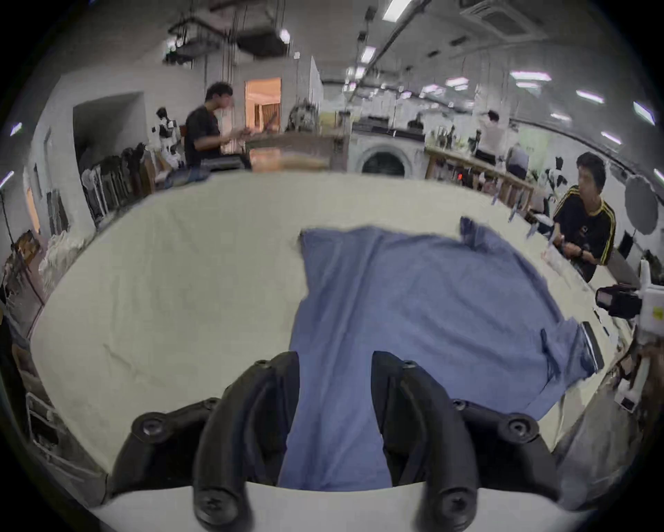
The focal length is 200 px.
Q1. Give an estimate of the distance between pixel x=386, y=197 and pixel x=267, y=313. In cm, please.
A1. Best guess: 62.5 centimeters.

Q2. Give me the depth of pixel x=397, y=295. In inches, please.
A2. Somewhere near 12.9 inches.

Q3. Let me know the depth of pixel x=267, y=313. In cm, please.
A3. Around 28.4 centimeters.

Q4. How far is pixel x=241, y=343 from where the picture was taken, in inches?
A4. The depth is 9.6 inches.

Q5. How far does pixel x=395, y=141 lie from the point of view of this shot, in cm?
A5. 121.5 centimeters from the camera.

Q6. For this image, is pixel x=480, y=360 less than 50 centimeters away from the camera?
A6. yes

